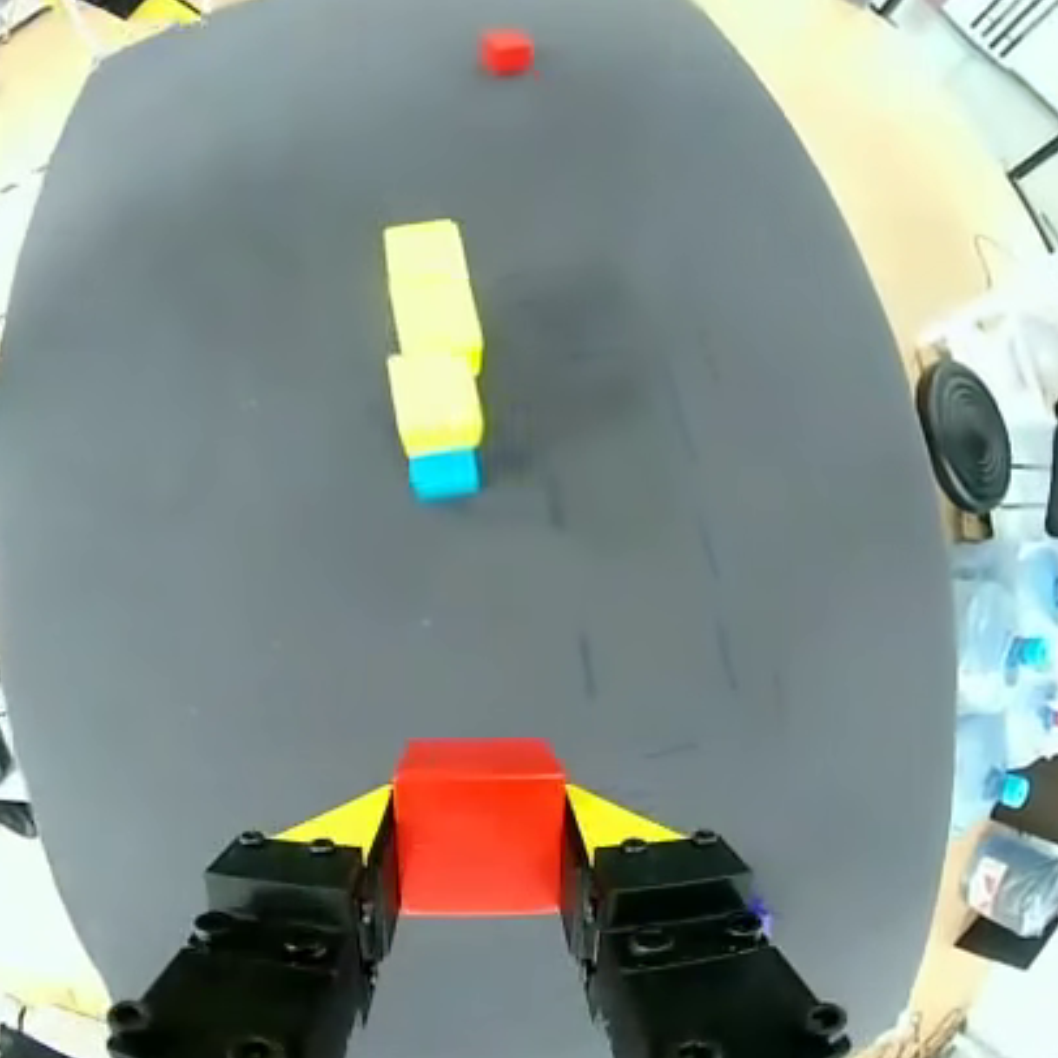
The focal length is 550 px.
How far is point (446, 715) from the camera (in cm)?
28.2
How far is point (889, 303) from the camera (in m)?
1.11
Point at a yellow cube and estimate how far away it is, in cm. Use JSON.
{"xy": [433, 389], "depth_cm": 19.6}
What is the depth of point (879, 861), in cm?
30.1
